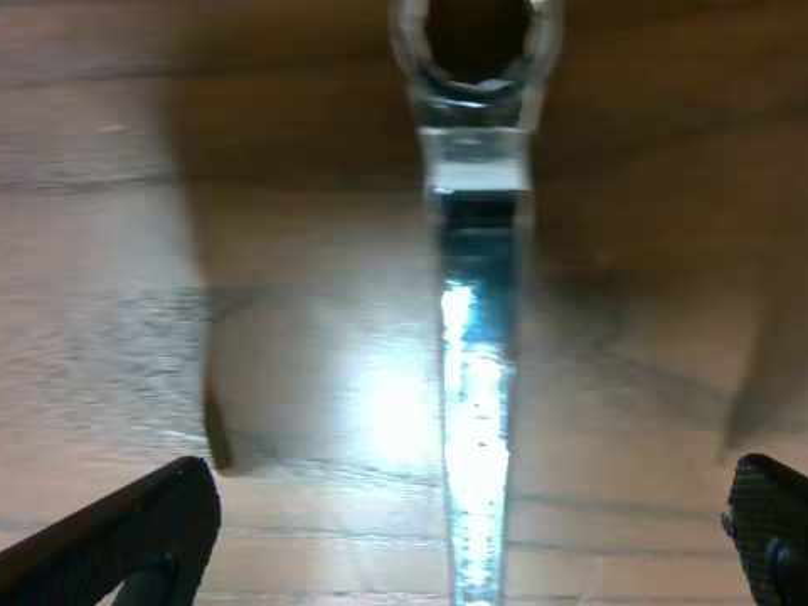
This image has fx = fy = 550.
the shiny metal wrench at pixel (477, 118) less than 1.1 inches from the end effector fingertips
No.
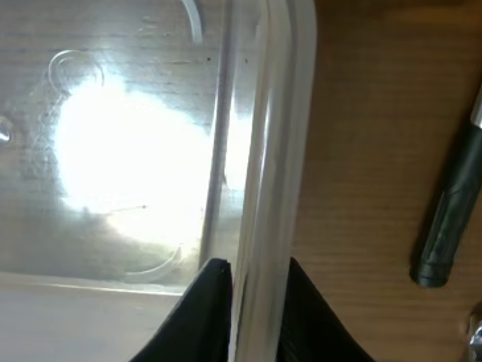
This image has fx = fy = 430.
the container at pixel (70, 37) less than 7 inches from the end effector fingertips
Yes.
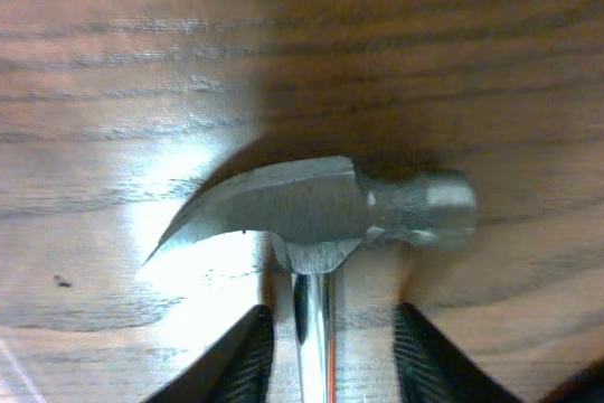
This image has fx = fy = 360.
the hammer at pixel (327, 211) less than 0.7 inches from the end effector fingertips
No.
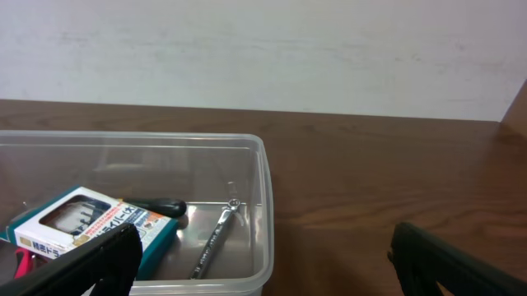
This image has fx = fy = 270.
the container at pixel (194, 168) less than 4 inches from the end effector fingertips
No.
